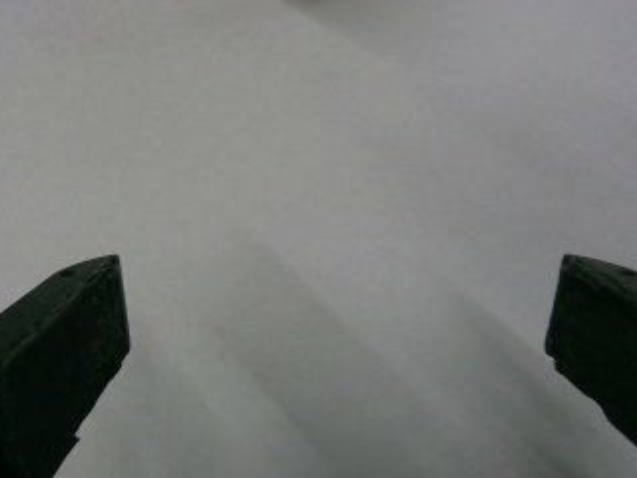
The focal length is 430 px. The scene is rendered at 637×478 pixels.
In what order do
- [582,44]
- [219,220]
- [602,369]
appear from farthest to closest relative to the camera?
[582,44], [219,220], [602,369]

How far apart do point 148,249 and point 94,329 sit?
0.211 feet

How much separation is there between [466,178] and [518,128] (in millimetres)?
27

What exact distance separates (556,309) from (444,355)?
0.04 meters

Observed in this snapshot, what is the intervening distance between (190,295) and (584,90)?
5.87 inches

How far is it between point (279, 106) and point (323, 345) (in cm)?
9.0

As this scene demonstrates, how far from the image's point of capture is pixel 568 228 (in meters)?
0.13

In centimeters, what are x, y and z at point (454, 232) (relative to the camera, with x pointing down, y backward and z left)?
(-0.2, -13.3, -4.1)

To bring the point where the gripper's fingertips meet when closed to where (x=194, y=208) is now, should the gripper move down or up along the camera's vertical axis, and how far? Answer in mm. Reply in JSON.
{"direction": "up", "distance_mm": 19}

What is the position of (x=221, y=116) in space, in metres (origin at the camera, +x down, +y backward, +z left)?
(-0.046, -0.160, 0.036)

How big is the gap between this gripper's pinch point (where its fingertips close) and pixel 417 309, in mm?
29

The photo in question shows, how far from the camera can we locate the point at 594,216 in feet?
0.43

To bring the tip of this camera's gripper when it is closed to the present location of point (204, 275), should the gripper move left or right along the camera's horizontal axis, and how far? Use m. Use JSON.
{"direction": "left", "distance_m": 0.038}

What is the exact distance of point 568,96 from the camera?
152mm

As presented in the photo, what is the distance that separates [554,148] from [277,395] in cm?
11.6

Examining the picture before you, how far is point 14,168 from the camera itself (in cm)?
15.7

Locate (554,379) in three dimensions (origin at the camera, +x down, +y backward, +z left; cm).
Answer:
(3.6, -11.3, -6.0)

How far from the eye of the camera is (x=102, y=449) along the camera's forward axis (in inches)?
4.41

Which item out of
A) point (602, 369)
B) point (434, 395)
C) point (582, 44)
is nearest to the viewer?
point (602, 369)

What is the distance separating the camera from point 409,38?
0.17 m

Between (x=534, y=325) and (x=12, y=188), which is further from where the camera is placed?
(x=12, y=188)

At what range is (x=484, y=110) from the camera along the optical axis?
0.500 feet

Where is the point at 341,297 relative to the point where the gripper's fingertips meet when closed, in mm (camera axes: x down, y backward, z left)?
(9, -14, -4)

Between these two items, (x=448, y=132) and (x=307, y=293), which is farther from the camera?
(x=448, y=132)

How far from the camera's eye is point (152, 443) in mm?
112

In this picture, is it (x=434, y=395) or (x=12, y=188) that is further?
(x=12, y=188)

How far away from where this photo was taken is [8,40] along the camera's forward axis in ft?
0.63
